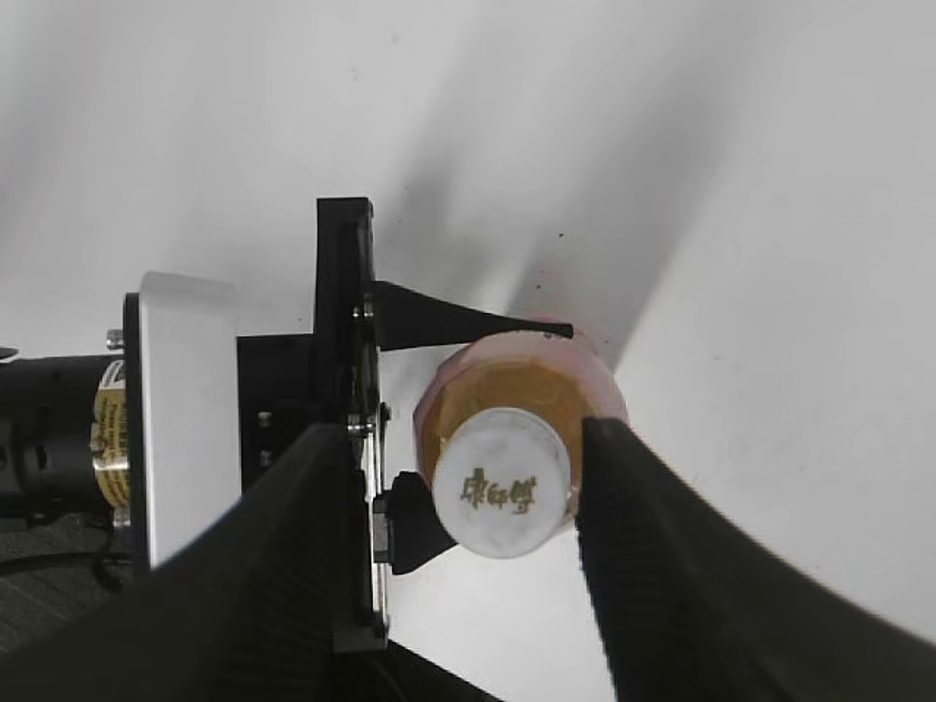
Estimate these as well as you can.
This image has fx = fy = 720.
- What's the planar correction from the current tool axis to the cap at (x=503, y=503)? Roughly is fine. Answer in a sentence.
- Aligning the claw with the cap at (x=503, y=503) in the gripper's frame takes 1 centimetre to the right and 2 centimetres down.
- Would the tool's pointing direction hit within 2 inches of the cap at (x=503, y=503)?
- Yep
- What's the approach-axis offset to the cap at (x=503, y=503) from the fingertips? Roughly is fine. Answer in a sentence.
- Along where the gripper points, the separation between its tips and the cap at (x=503, y=503) is 2 centimetres.
